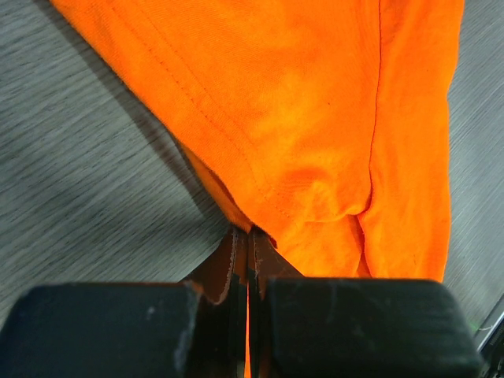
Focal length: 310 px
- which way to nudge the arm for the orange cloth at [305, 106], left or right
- right
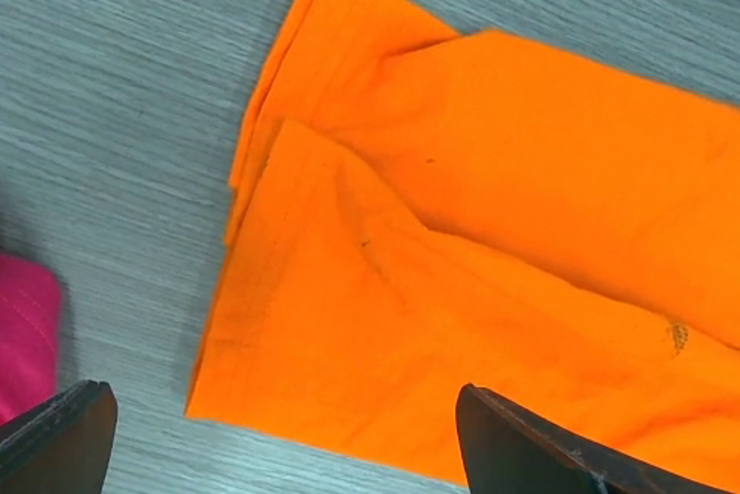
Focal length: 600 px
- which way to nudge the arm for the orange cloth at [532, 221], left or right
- right
